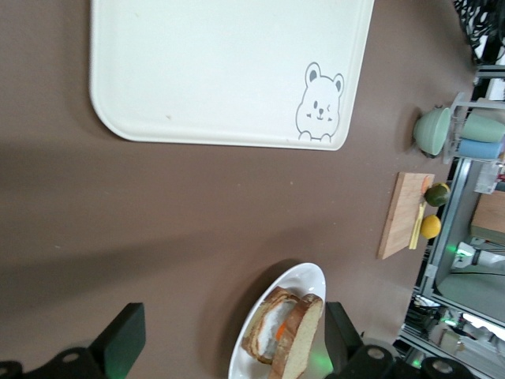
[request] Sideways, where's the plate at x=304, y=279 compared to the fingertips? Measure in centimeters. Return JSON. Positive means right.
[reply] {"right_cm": 8.7}
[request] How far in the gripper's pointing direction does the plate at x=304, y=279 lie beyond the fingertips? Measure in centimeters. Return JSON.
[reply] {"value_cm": 30.9}
